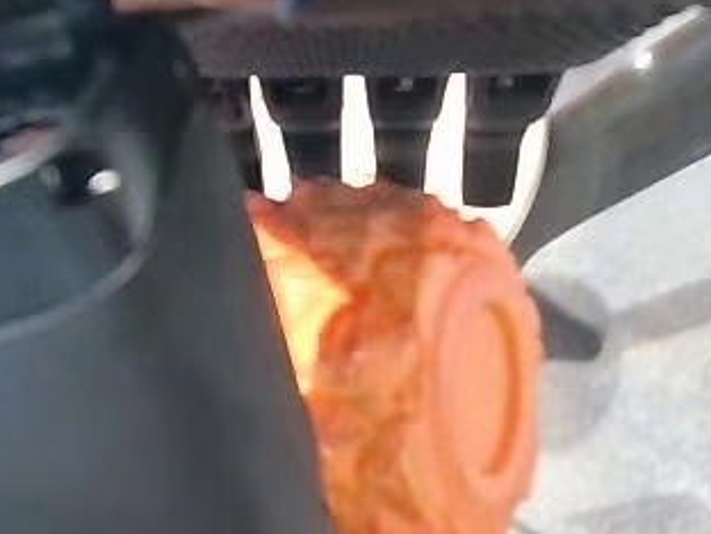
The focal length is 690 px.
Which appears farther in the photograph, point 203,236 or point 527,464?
point 527,464

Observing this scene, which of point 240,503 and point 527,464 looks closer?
point 240,503

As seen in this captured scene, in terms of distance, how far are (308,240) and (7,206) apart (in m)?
0.078

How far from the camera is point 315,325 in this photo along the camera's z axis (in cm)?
10.9

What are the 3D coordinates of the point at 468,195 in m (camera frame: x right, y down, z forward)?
(0.025, -0.016, 0.153)

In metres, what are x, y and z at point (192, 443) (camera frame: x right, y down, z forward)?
(-0.013, 0.014, 0.054)

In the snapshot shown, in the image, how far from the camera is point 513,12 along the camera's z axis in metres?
0.063

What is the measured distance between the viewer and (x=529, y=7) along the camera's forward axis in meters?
0.062

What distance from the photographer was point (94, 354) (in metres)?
0.048

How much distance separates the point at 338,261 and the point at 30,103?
7.3cm

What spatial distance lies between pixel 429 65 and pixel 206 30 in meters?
0.026

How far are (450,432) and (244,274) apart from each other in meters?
0.060

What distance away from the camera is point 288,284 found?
0.373ft

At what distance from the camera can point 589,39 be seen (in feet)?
0.237

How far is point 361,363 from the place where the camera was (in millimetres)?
104

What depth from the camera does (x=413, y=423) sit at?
10.0 cm

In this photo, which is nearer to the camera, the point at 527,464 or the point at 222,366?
the point at 222,366

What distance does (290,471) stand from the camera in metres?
0.064

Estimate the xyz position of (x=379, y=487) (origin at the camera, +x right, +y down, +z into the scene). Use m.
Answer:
(0.003, 0.031, 0.096)
